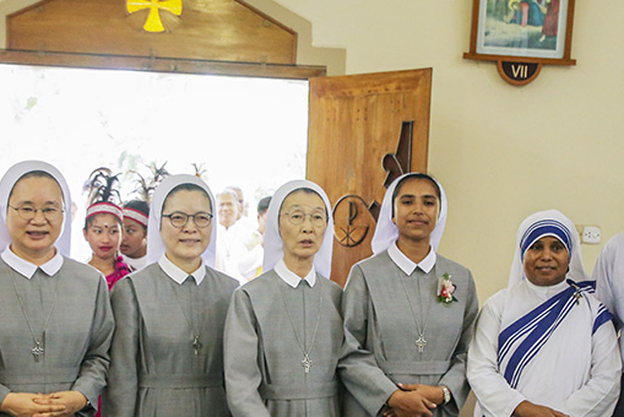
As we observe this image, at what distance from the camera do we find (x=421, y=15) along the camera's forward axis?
5588 mm

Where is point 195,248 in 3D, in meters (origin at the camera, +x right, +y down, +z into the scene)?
(-0.43, 0.15, 3.29)

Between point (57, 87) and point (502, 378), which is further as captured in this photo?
point (57, 87)

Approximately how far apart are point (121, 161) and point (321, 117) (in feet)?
7.47

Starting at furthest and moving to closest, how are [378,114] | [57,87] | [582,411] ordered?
[57,87] > [378,114] > [582,411]

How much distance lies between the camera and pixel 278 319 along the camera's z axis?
3.20m

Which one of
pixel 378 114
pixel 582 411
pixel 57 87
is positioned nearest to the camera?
pixel 582 411

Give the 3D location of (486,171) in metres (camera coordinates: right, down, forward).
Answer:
(1.12, -0.24, 5.54)

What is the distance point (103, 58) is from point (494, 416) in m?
3.54

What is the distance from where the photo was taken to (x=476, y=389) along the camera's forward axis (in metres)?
3.18

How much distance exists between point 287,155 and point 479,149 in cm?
237

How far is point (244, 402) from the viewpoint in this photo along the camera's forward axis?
9.96 ft

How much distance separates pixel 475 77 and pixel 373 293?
8.83 ft

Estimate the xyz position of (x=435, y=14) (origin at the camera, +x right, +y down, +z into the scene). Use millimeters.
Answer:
(789, -1224, 5586)

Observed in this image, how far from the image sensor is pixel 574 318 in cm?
323

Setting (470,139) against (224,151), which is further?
(224,151)

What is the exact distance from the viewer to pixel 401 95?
17.1 ft

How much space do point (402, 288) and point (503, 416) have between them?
0.61 meters

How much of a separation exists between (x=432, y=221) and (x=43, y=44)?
10.4 feet

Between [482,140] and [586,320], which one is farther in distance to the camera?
[482,140]

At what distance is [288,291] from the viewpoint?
3.27 metres

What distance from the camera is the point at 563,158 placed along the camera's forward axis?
18.2 feet

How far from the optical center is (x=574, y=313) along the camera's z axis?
10.6 feet
